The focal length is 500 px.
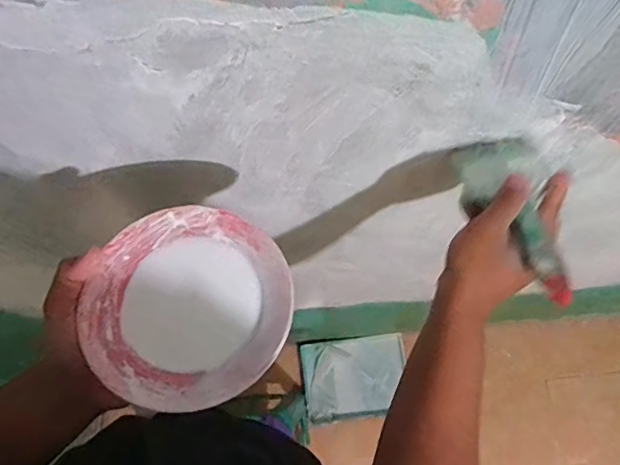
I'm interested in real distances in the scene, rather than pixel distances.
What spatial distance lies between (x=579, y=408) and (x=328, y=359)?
94.5cm

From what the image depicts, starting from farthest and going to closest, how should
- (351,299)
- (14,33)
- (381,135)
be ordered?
1. (351,299)
2. (381,135)
3. (14,33)

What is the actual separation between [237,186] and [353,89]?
19.5 cm

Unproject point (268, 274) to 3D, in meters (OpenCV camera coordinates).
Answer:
(-0.031, 0.032, 0.386)

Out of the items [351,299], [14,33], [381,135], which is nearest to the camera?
[14,33]

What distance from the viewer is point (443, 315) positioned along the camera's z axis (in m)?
0.399

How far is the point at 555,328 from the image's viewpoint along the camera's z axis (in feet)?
5.980

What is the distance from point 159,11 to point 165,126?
0.404 ft

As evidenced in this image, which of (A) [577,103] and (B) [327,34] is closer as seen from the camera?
(B) [327,34]

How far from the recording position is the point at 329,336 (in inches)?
71.82

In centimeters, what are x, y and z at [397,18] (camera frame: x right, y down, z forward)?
(5.3, -12.9, 29.8)

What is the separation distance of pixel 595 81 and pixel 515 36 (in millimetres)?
106

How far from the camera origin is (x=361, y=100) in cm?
37.9

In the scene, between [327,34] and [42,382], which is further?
[42,382]

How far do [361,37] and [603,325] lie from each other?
1879mm

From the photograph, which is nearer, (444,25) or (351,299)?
(444,25)

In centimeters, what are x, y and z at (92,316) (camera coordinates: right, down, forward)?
(-15.5, 6.0, 36.8)

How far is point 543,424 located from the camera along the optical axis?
1.797m

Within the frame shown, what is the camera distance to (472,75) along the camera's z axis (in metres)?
0.357

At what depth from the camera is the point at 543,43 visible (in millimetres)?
331

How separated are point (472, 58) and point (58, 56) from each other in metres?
0.266

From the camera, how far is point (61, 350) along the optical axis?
0.376 meters

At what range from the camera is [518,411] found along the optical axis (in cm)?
182.2
